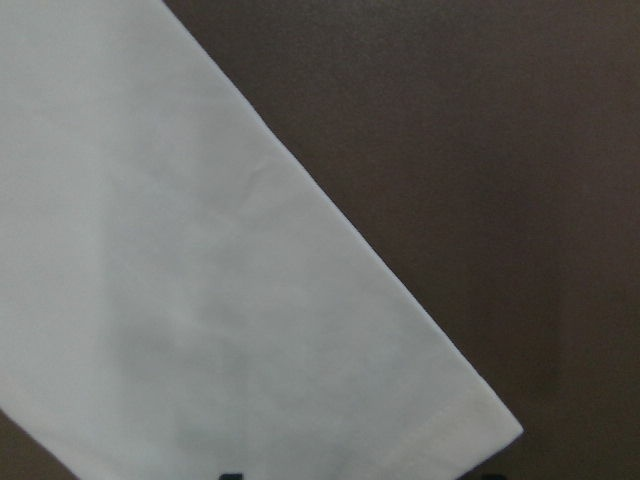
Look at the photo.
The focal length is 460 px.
3D dist the spot at (34, 362) to the spot at (552, 337)	17.1 cm
true distance the spot at (80, 100) to the spot at (43, 34)	2.5 cm
camera depth of the spot at (269, 206)	15.2 cm
camera depth of the spot at (34, 362)	15.2 cm
depth reading for the spot at (552, 337)	15.3 cm
Euclidean the spot at (113, 401)–the spot at (91, 363)	1.4 cm
camera-to-spot at (43, 34) distance	15.1 cm
